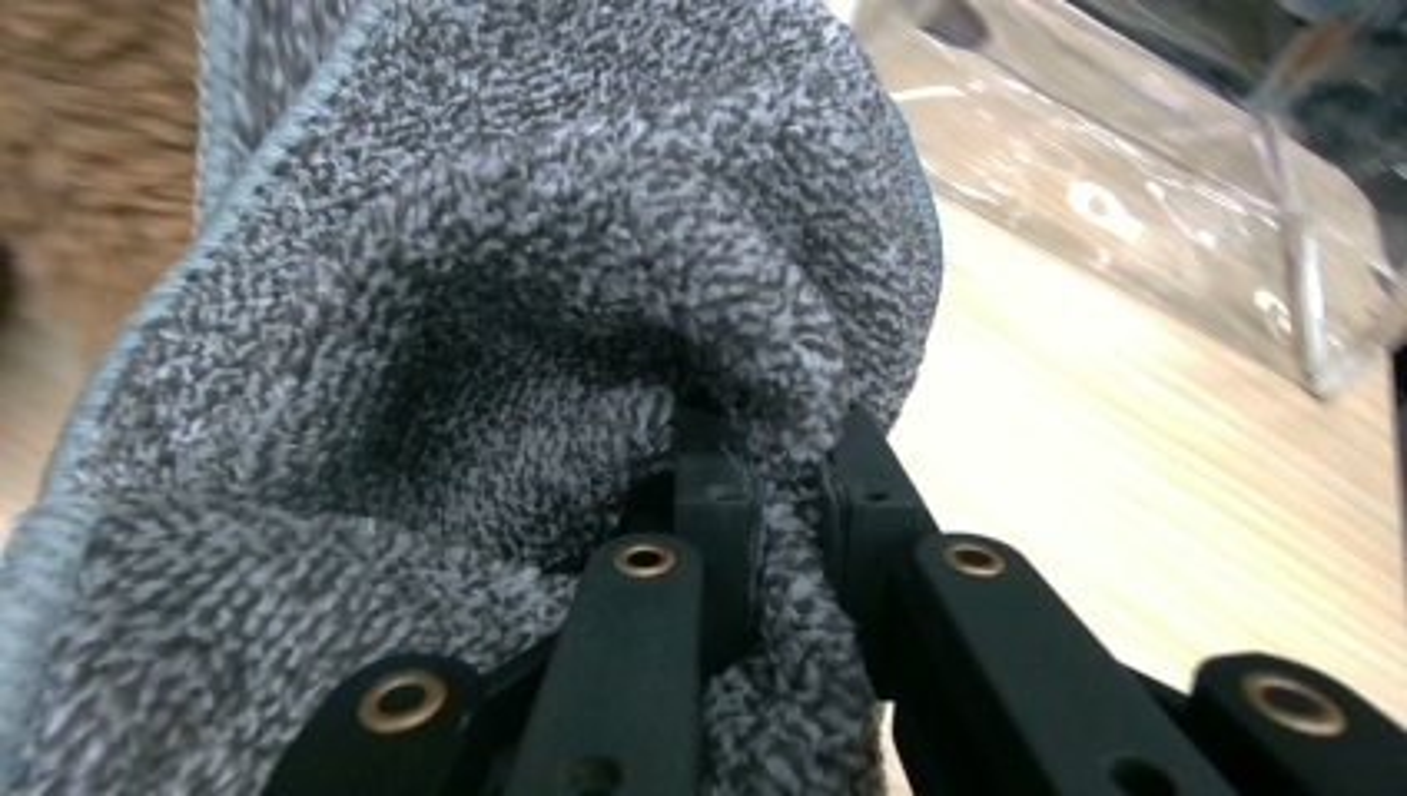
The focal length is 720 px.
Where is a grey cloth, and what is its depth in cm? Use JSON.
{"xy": [569, 207], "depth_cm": 8.7}
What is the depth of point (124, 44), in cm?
21.2
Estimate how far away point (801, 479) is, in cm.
9.0
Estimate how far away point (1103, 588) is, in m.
0.218
